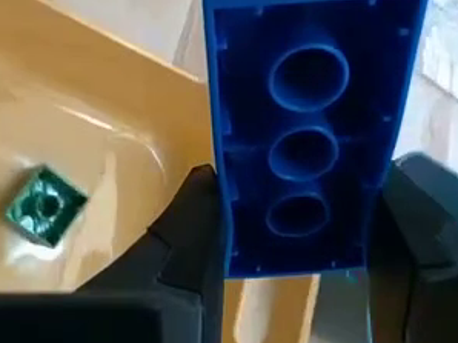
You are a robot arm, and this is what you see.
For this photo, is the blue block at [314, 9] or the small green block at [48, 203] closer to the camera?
blue block

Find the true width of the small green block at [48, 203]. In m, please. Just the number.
0.031

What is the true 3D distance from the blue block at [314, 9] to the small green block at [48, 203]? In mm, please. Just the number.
227

